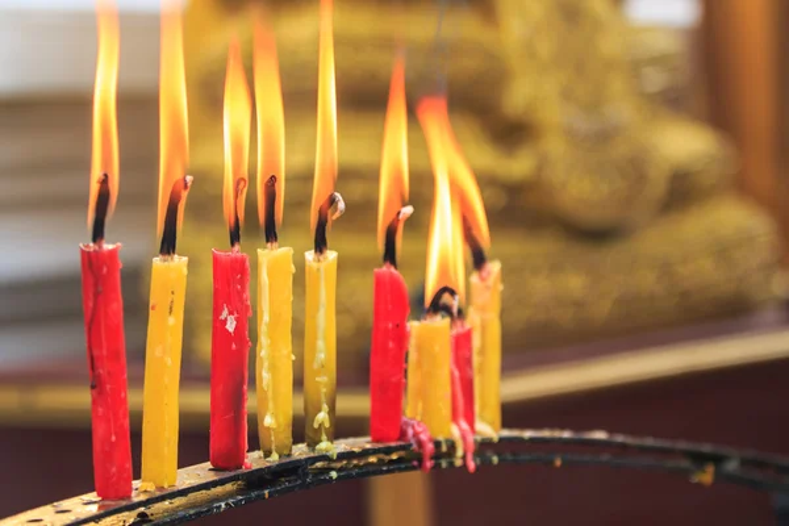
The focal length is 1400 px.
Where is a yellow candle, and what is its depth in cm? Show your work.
Location: (162, 371)
Edges: (157, 487), (170, 258)
Span in pixels = √((170 − 157)² + (487 − 258)²) = 229 px
Real span ≈ 5.5 cm
Distance = focal length × real span ÷ span in pixels = 1400 × 5.5 ÷ 229 = 33.6 cm
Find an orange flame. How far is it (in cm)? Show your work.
Location: (268, 116)
Edges: (261, 8), (276, 221)
Span in pixels = √((276 − 261)² + (221 − 8)²) = 214 px
Real span ≈ 5.6 cm
Distance = focal length × real span ÷ span in pixels = 1400 × 5.6 ÷ 214 = 36.6 cm
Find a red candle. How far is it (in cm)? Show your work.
Location: (233, 283)
Edges: (229, 468), (237, 42)
Span in pixels = √((237 − 229)² + (468 − 42)²) = 426 px
Real span ≈ 10.5 cm
Distance = focal length × real span ÷ span in pixels = 1400 × 10.5 ÷ 426 = 34.5 cm
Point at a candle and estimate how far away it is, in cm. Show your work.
Location: (272, 258)
Edges: (257, 9), (276, 459)
Span in pixels = √((276 − 257)² + (459 − 9)²) = 450 px
Real span ≈ 11.3 cm
Distance = focal length × real span ÷ span in pixels = 1400 × 11.3 ÷ 450 = 35.2 cm
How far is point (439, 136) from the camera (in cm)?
40.5
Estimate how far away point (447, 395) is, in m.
0.37
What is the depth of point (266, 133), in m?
0.36
